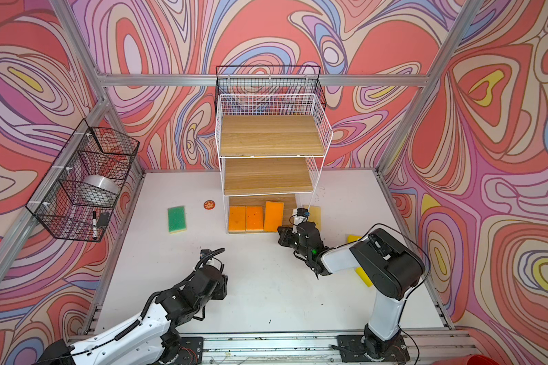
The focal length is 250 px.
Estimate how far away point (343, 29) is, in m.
0.836
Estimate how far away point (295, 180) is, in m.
0.859
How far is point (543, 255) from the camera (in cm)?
58.0
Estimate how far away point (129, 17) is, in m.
0.789
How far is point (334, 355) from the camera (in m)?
0.740
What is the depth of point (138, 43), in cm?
84.9
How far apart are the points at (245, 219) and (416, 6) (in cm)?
90.6
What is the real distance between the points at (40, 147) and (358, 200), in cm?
115.4
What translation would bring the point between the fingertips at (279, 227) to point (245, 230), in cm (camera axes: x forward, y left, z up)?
1.4, 13.4, -1.3
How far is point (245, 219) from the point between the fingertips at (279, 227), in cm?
13.9
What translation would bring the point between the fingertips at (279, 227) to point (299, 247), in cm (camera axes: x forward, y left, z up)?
-14.9, -4.8, -4.7
